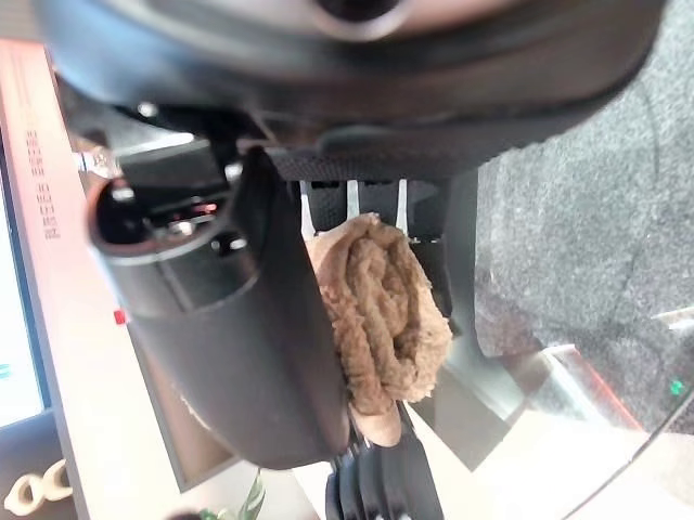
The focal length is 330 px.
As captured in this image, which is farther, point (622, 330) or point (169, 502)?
point (169, 502)

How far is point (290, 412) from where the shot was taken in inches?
3.39

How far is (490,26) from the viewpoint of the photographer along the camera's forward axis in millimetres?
43

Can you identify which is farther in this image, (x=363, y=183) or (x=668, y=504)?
(x=668, y=504)

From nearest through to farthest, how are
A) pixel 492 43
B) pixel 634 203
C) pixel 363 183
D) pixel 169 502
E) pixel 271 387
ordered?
pixel 492 43, pixel 271 387, pixel 363 183, pixel 634 203, pixel 169 502

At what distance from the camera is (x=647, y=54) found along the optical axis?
0.173 feet

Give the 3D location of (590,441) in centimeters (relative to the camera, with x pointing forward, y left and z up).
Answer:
(58.1, -43.5, -30.7)

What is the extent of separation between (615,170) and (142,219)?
61.6 centimetres

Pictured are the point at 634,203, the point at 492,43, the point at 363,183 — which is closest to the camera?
the point at 492,43

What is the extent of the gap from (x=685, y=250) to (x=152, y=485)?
1.64m

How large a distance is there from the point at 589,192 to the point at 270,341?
0.60 meters

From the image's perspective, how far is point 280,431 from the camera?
89mm

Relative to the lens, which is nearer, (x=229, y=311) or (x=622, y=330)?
(x=229, y=311)

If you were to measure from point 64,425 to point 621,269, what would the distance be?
1684mm

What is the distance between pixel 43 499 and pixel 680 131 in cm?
190.1

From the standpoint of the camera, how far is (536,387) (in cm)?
64.0

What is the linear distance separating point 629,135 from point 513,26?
58.3 cm

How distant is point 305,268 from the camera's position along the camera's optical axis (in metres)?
0.08

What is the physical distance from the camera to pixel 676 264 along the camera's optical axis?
0.45 metres

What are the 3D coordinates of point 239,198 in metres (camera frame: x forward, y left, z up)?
(0.060, 0.020, 0.013)

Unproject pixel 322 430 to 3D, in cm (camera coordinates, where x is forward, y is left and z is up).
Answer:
(9.9, 0.7, -4.9)

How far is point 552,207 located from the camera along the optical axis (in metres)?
0.55

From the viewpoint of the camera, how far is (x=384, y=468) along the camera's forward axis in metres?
0.19
